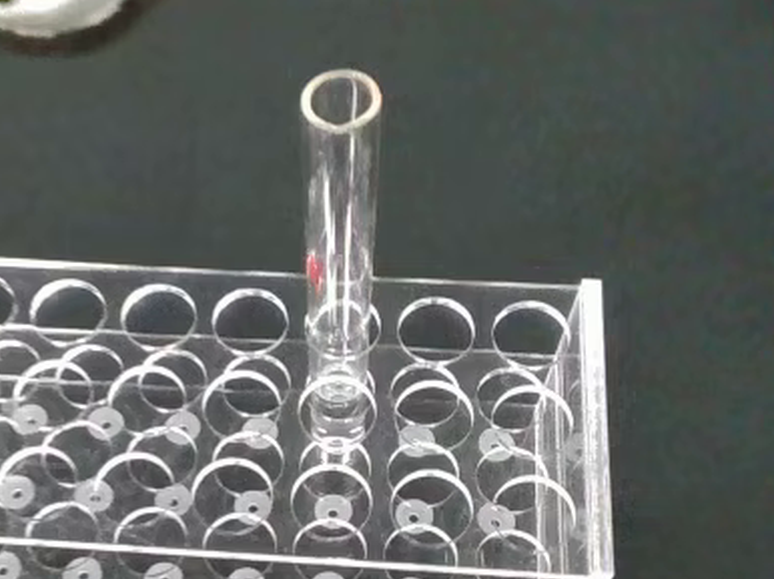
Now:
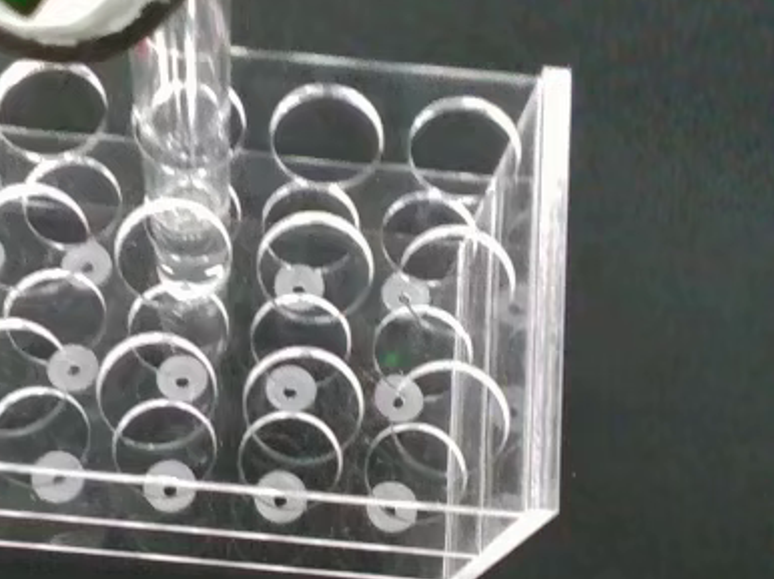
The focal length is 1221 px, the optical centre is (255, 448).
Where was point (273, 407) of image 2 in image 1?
[403, 527]
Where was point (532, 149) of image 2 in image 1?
[578, 334]
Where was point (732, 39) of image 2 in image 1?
[733, 251]
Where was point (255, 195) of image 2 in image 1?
[385, 376]
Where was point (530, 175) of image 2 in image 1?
[578, 352]
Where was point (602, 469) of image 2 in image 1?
[658, 571]
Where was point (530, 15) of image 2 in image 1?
[576, 241]
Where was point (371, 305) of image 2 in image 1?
[471, 454]
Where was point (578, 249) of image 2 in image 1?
[626, 408]
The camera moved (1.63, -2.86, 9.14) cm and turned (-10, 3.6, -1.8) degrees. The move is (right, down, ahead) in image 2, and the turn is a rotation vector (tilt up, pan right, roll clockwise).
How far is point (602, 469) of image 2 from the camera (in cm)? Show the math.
In image 1: (658, 571)
Lens distortion: small
Without the rotation = (658, 571) rotated by (10, -3.6, 1.8) degrees = (573, 368)
Disparity in y = 368 - 469 = -101 px
Pixels from centre = 368 - 448 = -80 px
Depth = (focal length · move down - pixels from centre · move ahead) / disparity = (1221 · (-2.86) - (-80) · 9.14) / (-101) = (-3492.06 - (-731.2)) / (-101) = -2760.86 / (-101) = 27.3 cm
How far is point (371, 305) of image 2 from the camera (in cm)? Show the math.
In image 1: (471, 454)
Lens distortion: small
Without the rotation = (471, 454) rotated by (10, -3.6, 1.8) degrees = (398, 245)
Disparity in y = 245 - 305 = -60 px
Pixels from centre = 245 - 448 = -203 px
Depth = (focal length · move down - pixels from centre · move ahead) / disparity = (1221 · (-2.86) - (-203) · 9.14) / (-60) = (-3492.06 - (-1855.42)) / (-60) = -1636.64 / (-60) = 27.3 cm
